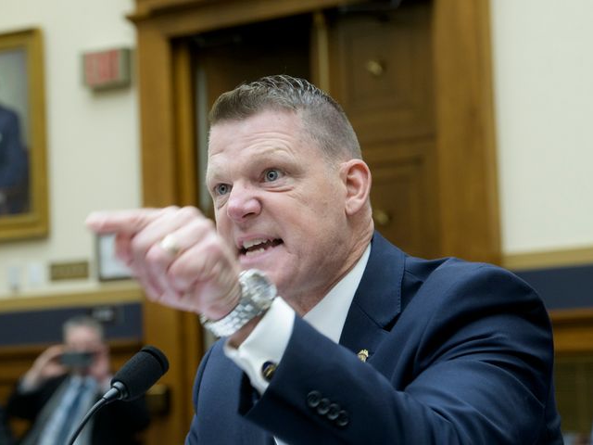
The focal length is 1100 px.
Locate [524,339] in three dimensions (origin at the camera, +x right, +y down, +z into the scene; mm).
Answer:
(395, 203, 1902)

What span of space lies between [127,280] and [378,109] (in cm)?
205

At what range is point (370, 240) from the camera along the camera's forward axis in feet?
7.90

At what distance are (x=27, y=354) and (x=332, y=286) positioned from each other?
561cm

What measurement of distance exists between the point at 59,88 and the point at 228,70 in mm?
1280

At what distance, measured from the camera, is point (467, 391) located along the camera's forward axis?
1716 millimetres

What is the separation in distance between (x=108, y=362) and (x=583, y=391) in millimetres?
3126

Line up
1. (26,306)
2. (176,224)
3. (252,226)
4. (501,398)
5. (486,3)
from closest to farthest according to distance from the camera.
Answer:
(176,224)
(501,398)
(252,226)
(486,3)
(26,306)

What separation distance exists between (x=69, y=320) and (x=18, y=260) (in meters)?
0.61

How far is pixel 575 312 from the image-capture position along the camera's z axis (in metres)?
5.80

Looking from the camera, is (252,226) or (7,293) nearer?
(252,226)

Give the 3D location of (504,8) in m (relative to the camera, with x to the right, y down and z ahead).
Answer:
(1.17, -1.20, 6.18)

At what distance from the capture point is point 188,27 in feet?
23.5

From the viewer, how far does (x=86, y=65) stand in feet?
24.4

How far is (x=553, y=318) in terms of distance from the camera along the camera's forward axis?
5849 mm

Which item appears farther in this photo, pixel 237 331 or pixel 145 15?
pixel 145 15

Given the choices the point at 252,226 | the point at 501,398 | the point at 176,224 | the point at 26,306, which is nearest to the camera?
the point at 176,224

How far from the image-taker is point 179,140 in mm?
7270

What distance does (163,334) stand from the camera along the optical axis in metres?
7.13

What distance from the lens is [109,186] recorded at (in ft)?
24.4

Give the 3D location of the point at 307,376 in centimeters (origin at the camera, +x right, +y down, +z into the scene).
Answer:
(2, 22, 158)

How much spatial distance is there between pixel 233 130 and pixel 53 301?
5.52 m

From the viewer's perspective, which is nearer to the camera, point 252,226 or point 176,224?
point 176,224
